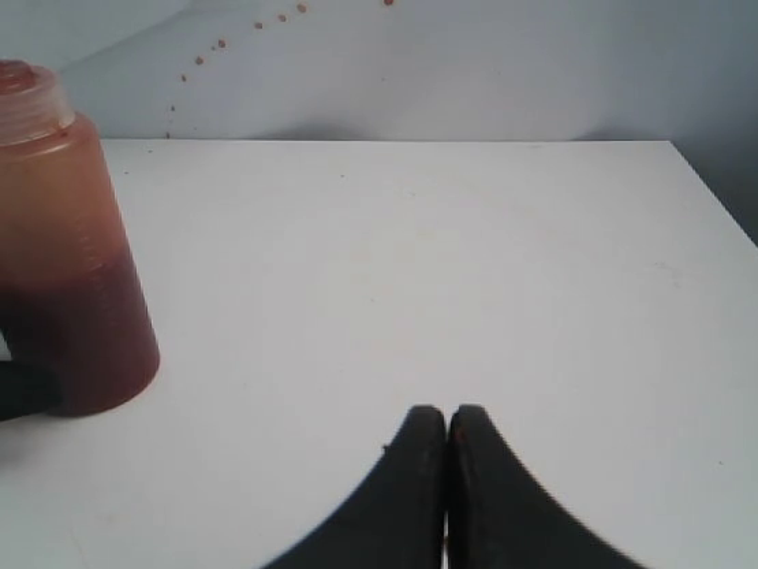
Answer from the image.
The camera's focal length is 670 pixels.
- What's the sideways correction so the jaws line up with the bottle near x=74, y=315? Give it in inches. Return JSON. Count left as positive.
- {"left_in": 7}
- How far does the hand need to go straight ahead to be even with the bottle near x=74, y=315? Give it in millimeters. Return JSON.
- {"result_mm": 220}
